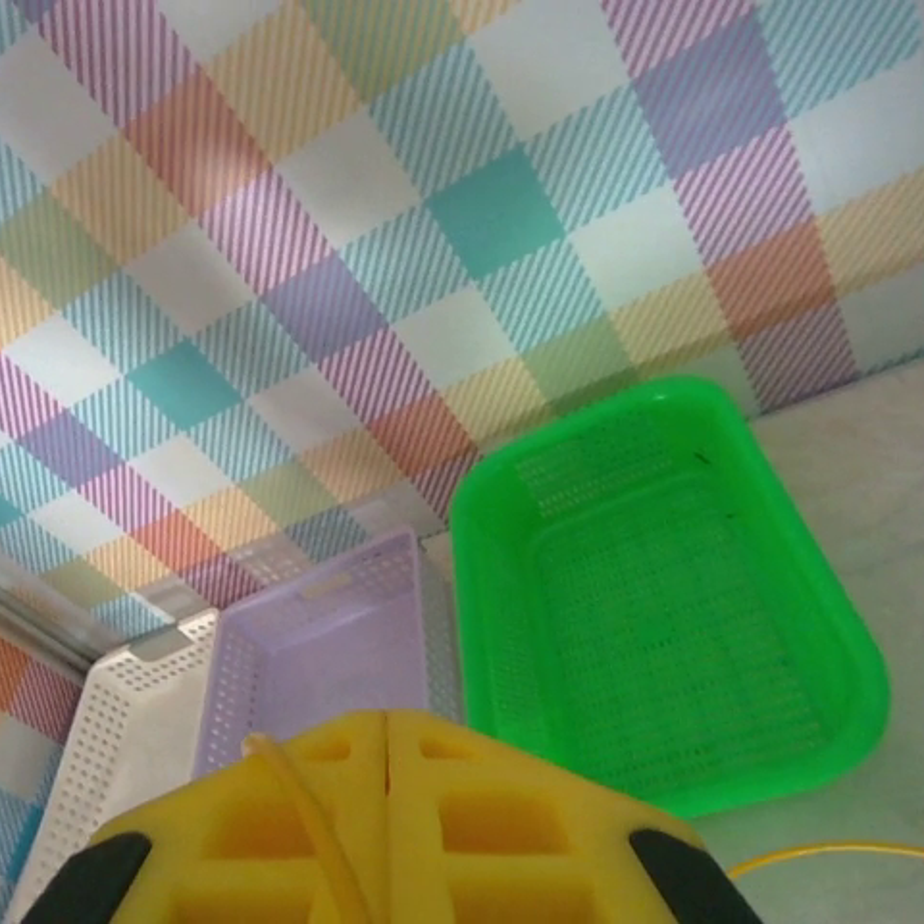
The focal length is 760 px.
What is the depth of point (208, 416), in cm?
79.2
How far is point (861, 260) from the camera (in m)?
0.628
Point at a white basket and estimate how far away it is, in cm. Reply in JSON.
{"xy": [133, 736], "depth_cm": 91.9}
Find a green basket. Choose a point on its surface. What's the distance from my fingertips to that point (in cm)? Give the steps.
Where the fingertips would meet: pixel (386, 750), depth ≈ 9.3 cm
Green basket: pixel (663, 636), depth ≈ 62.0 cm
Forward = object depth − fingertip depth = 62.0 − 9.3 = 52.7 cm
Right of the fingertips ≈ 23.6 cm
Down from the fingertips ≈ 10.6 cm
Total distance = √(forward² + right² + down²) = √(52.7² + 23.6² + 10.6²) = 58.7 cm
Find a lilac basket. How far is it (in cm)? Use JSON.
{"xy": [347, 636], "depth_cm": 82.9}
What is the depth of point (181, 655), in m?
0.908
